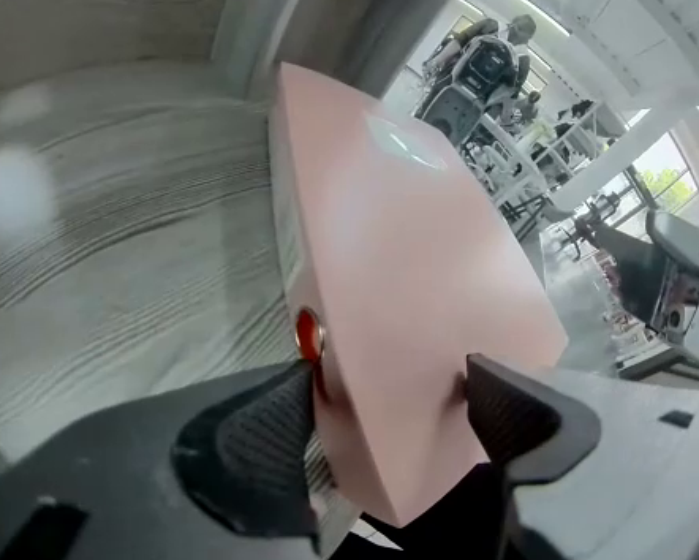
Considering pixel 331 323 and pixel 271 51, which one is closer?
pixel 331 323

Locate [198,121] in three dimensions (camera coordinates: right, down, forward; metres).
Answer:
(-0.144, -0.137, 0.176)

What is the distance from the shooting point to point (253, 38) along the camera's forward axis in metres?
0.17

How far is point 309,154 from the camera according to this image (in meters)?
0.11

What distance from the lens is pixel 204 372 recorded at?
0.12 m

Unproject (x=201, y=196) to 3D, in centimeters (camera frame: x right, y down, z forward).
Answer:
(-10.7, -5.5, 15.3)

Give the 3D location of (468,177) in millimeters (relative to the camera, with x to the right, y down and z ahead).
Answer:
(100, -85, 172)

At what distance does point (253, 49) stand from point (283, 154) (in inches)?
7.43

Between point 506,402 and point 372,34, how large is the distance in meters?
0.54

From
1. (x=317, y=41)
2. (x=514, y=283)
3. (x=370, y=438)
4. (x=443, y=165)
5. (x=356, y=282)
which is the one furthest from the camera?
(x=317, y=41)

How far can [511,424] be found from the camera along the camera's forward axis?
59 mm

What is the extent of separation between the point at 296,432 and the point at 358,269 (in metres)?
0.07

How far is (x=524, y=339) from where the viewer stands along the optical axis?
0.11m

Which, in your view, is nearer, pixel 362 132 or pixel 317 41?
pixel 362 132

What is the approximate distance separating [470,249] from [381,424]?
0.10m

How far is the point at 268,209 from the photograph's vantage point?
0.575 ft

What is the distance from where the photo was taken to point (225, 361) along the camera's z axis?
0.407 feet

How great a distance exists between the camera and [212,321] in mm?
129

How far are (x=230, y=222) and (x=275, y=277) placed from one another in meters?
0.05

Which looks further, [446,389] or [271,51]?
[271,51]

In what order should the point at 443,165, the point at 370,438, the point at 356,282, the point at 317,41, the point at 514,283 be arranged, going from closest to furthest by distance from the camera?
the point at 370,438 < the point at 356,282 < the point at 514,283 < the point at 443,165 < the point at 317,41

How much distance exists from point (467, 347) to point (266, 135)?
242 millimetres

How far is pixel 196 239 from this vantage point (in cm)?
14.2
